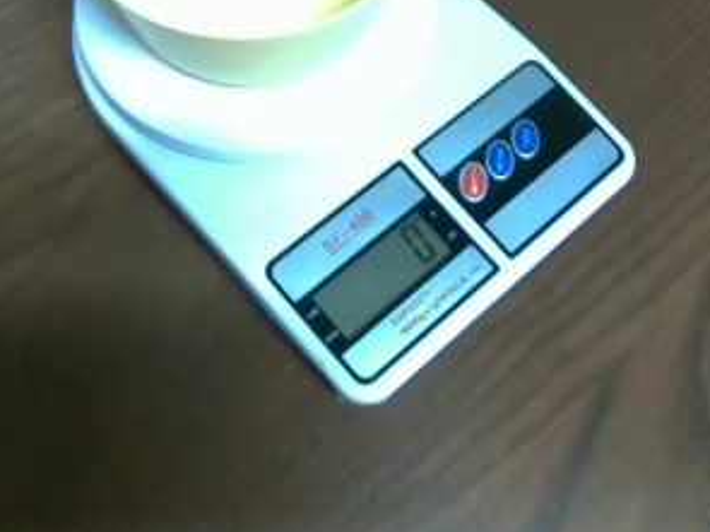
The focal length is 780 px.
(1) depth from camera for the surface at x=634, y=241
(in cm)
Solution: 30.8 cm
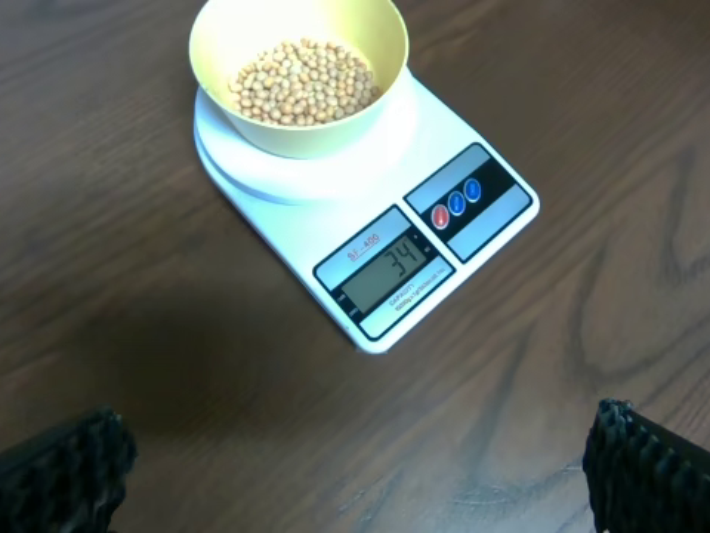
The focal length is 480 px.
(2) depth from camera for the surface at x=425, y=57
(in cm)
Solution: 36.8 cm
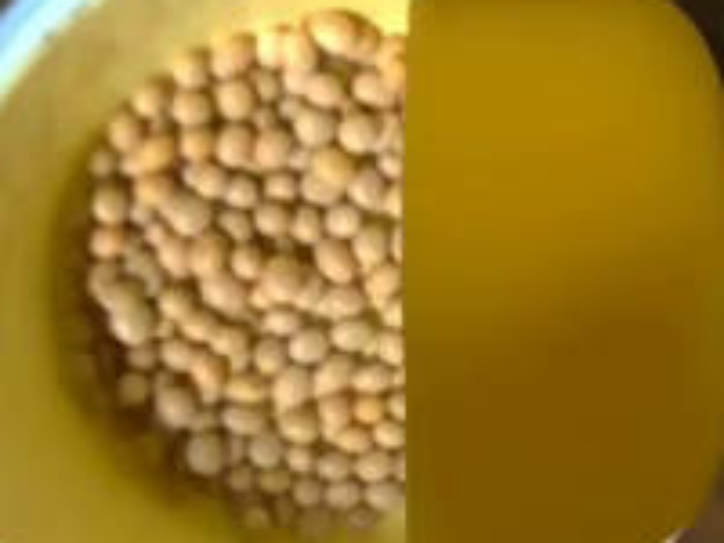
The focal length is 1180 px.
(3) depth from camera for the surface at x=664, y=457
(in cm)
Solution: 10.1 cm
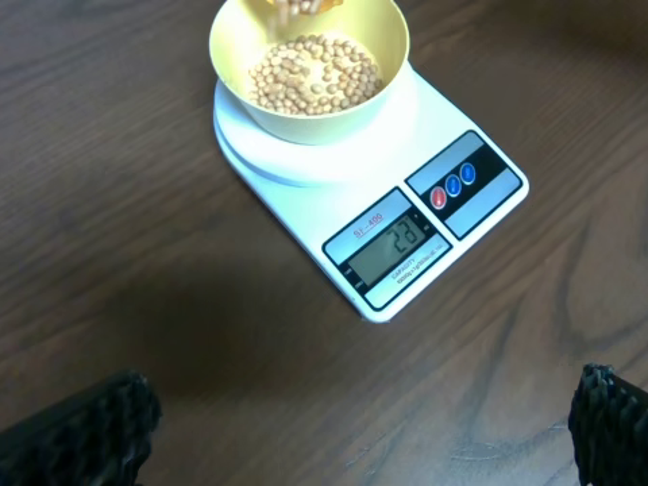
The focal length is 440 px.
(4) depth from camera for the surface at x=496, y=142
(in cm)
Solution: 32.4 cm
